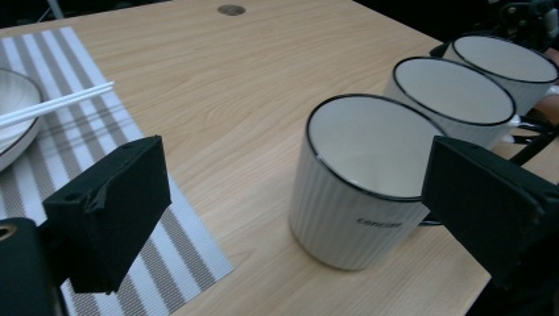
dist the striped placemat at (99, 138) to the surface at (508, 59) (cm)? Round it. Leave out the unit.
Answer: 40
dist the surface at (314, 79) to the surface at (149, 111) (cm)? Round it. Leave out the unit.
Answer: 21
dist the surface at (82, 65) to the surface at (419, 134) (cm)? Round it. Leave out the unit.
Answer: 39
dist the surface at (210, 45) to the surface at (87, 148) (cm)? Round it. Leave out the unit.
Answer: 23
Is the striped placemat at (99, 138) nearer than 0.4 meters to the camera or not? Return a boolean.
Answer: true
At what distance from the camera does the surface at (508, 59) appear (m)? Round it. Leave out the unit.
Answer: 0.27
